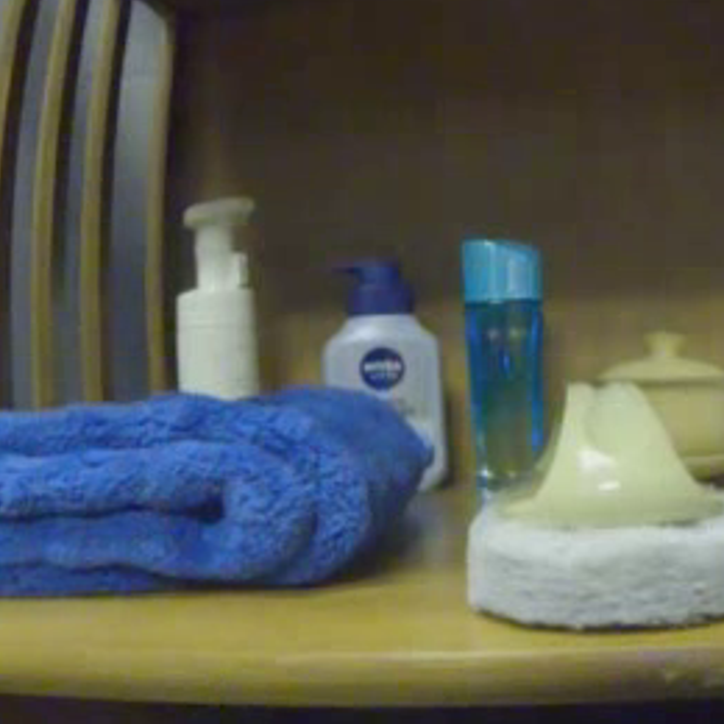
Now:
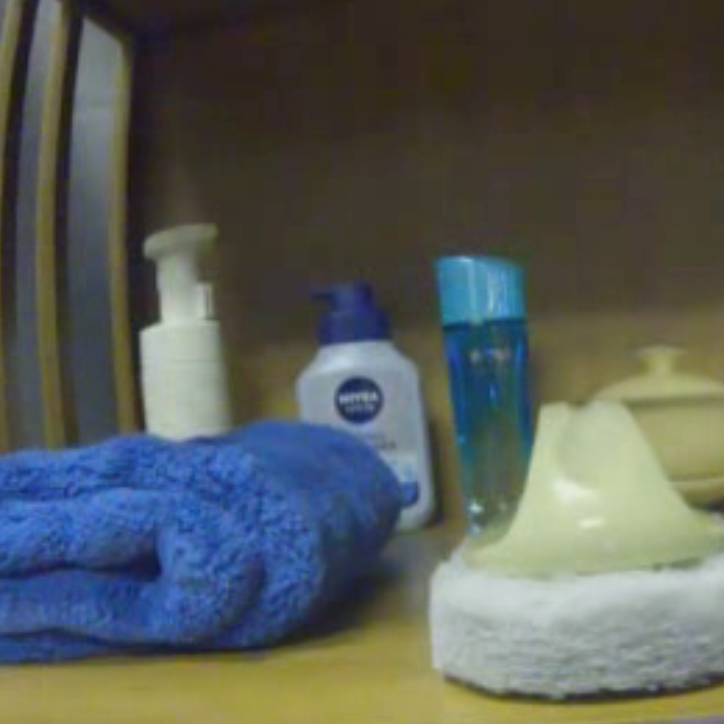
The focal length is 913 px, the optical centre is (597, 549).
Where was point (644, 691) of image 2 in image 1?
[649, 626]
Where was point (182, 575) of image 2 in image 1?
[245, 518]
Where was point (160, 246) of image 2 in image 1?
[199, 216]
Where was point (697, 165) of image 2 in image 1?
[708, 164]
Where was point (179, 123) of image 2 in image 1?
[217, 101]
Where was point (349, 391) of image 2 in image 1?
[373, 360]
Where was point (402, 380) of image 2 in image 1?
[423, 352]
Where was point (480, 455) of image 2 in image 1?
[491, 425]
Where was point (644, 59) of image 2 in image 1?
[664, 61]
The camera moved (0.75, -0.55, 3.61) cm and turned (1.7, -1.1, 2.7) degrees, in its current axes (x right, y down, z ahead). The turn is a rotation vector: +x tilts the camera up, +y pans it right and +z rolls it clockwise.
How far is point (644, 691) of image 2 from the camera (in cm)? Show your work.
Same point in image 1: (649, 626)
Lens distortion: too large to triangulate
Depth ≈ 17.0 cm
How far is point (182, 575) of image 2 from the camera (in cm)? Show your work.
Same point in image 1: (245, 518)
Lens distortion: too large to triangulate
Depth ≈ 20.2 cm
